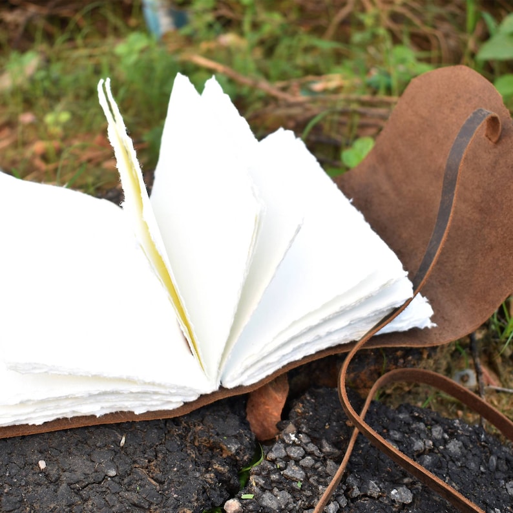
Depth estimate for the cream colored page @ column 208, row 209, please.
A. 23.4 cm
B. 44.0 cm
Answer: B
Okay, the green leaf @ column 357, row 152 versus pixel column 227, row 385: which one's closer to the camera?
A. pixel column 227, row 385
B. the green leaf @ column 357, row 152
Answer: A
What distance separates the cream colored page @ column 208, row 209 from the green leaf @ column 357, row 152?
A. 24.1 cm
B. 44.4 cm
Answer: A
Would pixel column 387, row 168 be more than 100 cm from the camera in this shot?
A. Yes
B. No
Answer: B
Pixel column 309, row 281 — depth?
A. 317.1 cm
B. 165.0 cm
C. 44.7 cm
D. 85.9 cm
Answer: C
